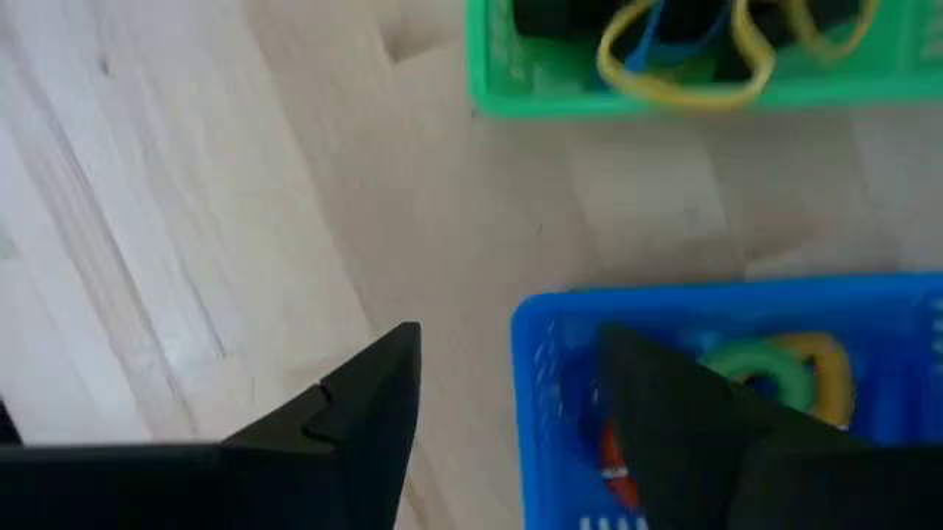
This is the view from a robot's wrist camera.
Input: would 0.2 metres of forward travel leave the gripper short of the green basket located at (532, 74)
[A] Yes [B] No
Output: [B] No
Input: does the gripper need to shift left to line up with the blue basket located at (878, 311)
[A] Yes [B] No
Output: [B] No
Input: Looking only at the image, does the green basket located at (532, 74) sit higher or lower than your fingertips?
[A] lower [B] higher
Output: [B] higher
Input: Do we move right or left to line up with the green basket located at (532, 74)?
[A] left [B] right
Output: [B] right
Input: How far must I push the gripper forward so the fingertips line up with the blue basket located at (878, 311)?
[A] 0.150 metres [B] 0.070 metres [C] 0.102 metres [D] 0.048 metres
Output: [D] 0.048 metres
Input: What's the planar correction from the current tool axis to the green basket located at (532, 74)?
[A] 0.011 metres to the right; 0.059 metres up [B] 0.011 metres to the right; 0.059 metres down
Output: [A] 0.011 metres to the right; 0.059 metres up
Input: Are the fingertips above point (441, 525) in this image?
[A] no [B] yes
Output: [B] yes
